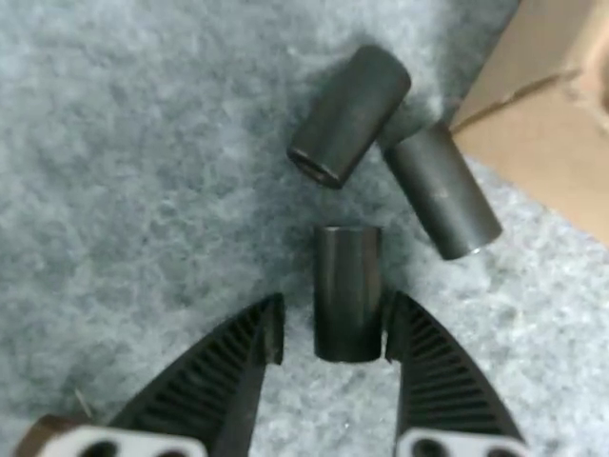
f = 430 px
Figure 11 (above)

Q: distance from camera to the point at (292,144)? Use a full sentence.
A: The distance between the camera and the point at (292,144) comes out to 10.7 cm.
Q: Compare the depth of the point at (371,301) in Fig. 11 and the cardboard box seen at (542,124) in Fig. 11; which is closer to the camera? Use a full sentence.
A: Weighing the point at (371,301) in Fig. 11 against the cardboard box seen at (542,124) in Fig. 11 for camera distance, the nearer is the cardboard box seen at (542,124) in Fig. 11.
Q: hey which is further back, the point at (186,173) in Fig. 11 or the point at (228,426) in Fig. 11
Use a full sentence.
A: Comparing the point at (228,426) in Fig. 11 and the point at (186,173) in Fig. 11, the more distant object is the point at (186,173) in Fig. 11.
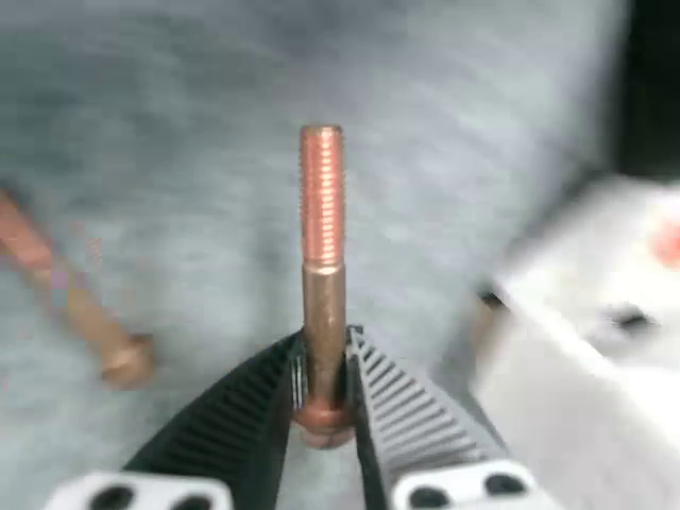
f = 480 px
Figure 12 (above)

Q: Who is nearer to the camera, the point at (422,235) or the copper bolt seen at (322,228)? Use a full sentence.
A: In the comparison between the point at (422,235) and the copper bolt seen at (322,228), the closer to the camera is the copper bolt seen at (322,228).
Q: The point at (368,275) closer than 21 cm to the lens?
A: Yes.
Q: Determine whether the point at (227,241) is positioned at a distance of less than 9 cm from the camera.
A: No.
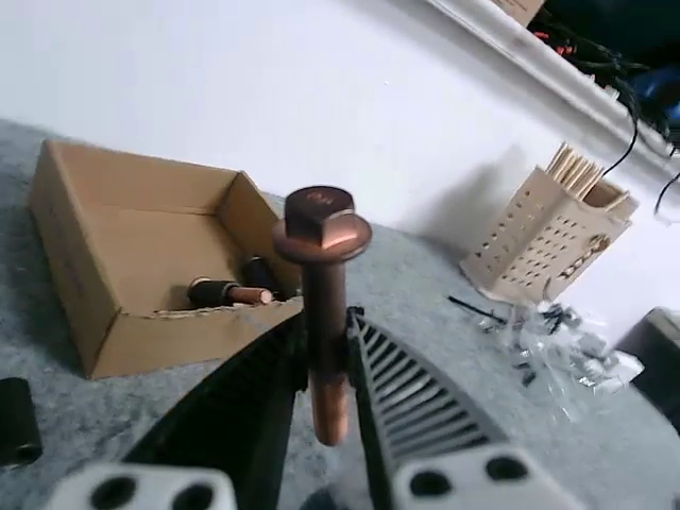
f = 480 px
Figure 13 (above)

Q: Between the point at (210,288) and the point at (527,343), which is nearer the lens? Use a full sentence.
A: In the depth comparison of the point at (527,343) and the point at (210,288), the closer one is the point at (210,288).
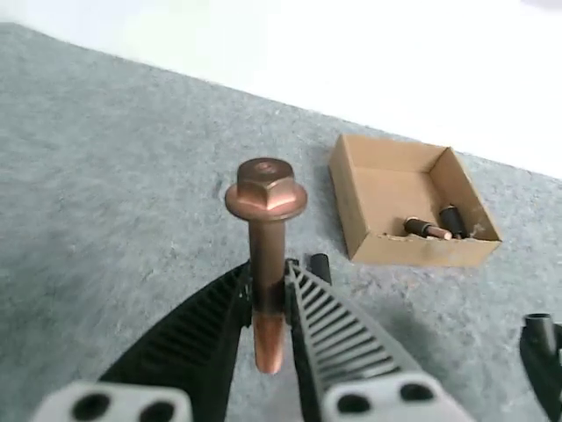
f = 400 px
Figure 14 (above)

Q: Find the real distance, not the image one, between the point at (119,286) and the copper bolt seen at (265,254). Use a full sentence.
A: Taking depth into account, the point at (119,286) and the copper bolt seen at (265,254) are 26.4 cm apart.
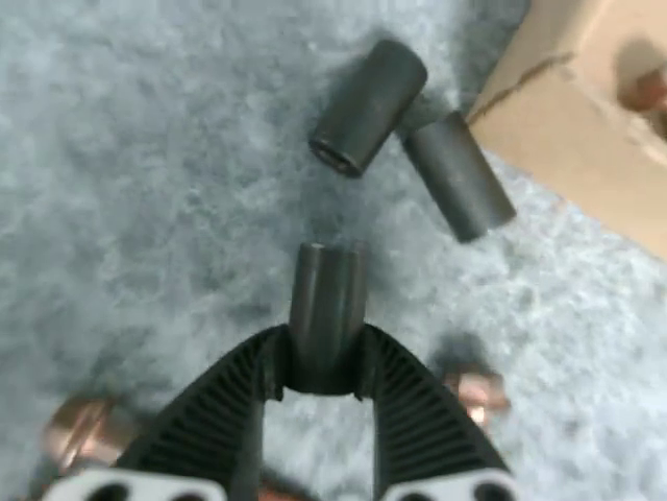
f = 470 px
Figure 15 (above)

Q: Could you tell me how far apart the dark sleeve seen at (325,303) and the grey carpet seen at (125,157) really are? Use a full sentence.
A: As the crow flies, the dark sleeve seen at (325,303) to the grey carpet seen at (125,157) is 6.8 cm.
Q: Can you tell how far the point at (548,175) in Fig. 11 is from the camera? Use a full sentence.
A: The depth at the point at (548,175) in Fig. 11 is 10.6 cm.
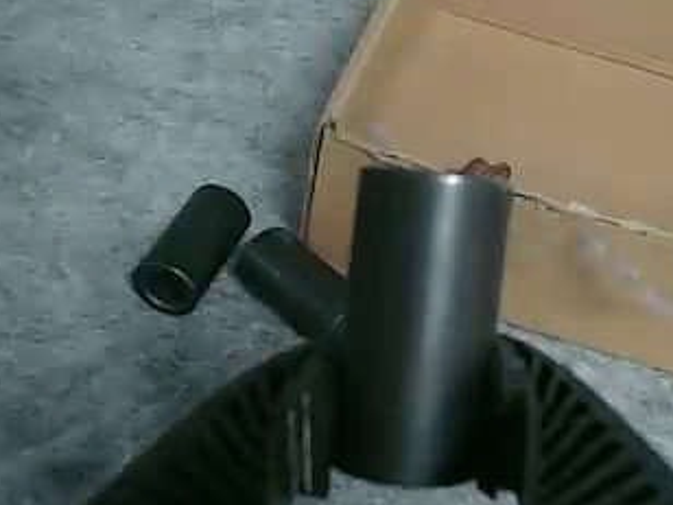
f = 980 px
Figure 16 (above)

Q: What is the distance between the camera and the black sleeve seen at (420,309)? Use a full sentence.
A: In this image, the depth of the black sleeve seen at (420,309) is roughly 11.8 cm.
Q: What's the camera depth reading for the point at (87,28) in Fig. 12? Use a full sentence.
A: Relative to the camera, the point at (87,28) in Fig. 12 sits at a depth of 12.0 cm.
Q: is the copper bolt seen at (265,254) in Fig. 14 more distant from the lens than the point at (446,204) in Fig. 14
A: No.
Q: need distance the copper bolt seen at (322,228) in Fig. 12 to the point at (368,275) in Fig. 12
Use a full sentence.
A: From the copper bolt seen at (322,228) in Fig. 12 to the point at (368,275) in Fig. 12 it is 5.8 cm.
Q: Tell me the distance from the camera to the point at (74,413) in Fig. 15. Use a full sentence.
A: Relative to the camera, the point at (74,413) in Fig. 15 sits at a depth of 11.4 cm.
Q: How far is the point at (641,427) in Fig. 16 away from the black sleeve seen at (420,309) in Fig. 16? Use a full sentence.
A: The point at (641,427) in Fig. 16 and the black sleeve seen at (420,309) in Fig. 16 sit about 15.9 cm from each other.
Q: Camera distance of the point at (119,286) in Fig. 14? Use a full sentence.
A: The depth at the point at (119,286) in Fig. 14 is 34.0 cm.
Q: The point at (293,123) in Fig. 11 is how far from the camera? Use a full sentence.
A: The depth at the point at (293,123) in Fig. 11 is 11.7 cm.
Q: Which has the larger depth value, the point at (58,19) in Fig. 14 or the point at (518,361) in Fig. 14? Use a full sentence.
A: Ranking the point at (58,19) in Fig. 14 and the point at (518,361) in Fig. 14 by depth, the farther comes out as the point at (58,19) in Fig. 14.
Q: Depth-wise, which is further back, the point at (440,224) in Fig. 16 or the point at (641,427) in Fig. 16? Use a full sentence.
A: Of the point at (440,224) in Fig. 16 and the point at (641,427) in Fig. 16, the one farther from the camera is the point at (641,427) in Fig. 16.
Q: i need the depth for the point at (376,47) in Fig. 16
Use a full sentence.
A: The depth of the point at (376,47) in Fig. 16 is 27.6 cm.
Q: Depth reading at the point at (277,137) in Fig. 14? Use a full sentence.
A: From the lens, the point at (277,137) in Fig. 14 is about 49.9 cm away.
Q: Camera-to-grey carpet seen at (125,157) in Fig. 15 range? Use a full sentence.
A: The z-distance from the camera to the grey carpet seen at (125,157) in Fig. 15 is 12.7 cm.
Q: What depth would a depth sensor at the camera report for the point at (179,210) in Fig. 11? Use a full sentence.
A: Relative to the camera, the point at (179,210) in Fig. 11 sits at a depth of 11.5 cm.
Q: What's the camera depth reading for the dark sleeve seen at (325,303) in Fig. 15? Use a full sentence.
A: The dark sleeve seen at (325,303) in Fig. 15 appears at a camera distance of 11.5 cm.
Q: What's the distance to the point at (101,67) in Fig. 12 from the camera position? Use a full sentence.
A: The depth at the point at (101,67) in Fig. 12 is 12.5 cm.
